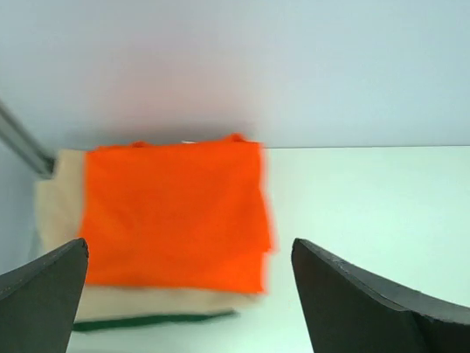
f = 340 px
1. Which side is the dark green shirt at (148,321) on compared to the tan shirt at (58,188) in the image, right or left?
right
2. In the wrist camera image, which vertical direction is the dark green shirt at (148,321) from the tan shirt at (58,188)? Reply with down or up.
down
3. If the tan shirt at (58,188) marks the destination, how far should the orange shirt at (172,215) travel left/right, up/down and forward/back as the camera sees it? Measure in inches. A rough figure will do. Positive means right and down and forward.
-6, -1, +2
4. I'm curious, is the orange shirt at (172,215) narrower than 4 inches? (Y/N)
N.
